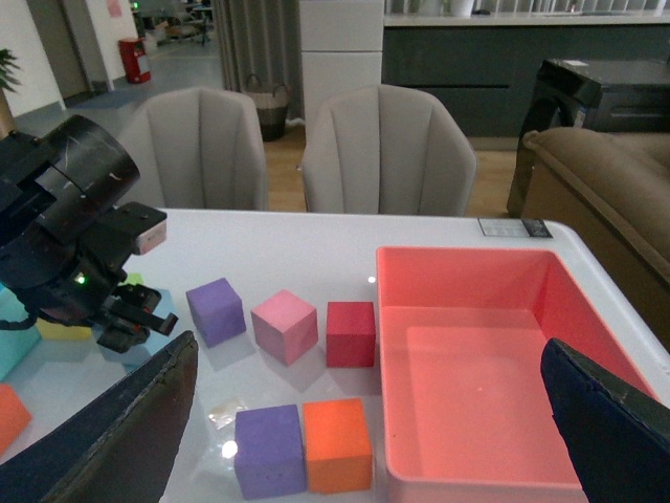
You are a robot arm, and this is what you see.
Query: Quick one: depth of the pink bin seen at (470,356)?
Result: 0.543 m.
Query: What's the camera-distance offset of pixel (322,195) beyond pixel (25,144)?
Result: 0.805 m.
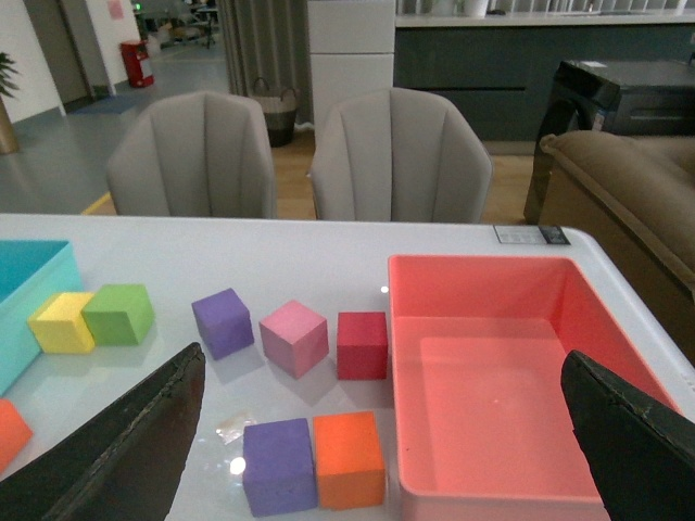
Query: Quick one: depth of the small black-and-white printed strip seen at (531,232)?
Result: 0.847 m.
Query: What's the camera-distance offset of pixel (583,124) beyond pixel (455,342)?
Result: 1.216 m.
